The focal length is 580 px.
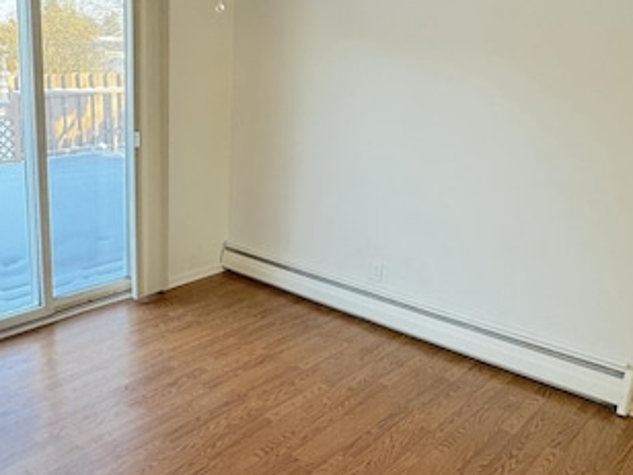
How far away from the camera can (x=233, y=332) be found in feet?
11.6

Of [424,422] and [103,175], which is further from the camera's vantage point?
[103,175]

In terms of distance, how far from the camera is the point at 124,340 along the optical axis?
3.27 meters

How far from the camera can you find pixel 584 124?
302cm

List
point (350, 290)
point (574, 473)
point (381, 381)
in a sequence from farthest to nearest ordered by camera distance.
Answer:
point (350, 290) → point (381, 381) → point (574, 473)

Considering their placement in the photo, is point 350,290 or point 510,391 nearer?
point 510,391

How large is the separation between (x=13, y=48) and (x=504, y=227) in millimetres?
2811

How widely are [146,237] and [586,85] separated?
260 centimetres

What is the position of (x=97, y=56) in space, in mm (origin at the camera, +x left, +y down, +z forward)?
(1344, -1111, 3329)

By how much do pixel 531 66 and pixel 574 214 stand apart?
0.75 m

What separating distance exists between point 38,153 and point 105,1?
40.6 inches

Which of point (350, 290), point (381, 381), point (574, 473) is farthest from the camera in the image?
point (350, 290)

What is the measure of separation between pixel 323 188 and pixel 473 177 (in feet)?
3.20

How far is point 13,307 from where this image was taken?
3216mm

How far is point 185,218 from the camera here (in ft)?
13.5

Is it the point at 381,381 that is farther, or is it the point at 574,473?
the point at 381,381

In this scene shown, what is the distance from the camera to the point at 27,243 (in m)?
3.22

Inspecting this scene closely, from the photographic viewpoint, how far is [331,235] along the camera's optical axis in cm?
396

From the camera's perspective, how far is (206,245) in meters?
4.36

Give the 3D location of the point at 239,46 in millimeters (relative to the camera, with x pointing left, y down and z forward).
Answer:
(571, -1379, 4087)

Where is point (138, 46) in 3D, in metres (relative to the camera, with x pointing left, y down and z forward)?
(1.11, -1.19, 3.42)

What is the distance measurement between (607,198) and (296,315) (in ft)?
6.03

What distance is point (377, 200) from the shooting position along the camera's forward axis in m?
3.72
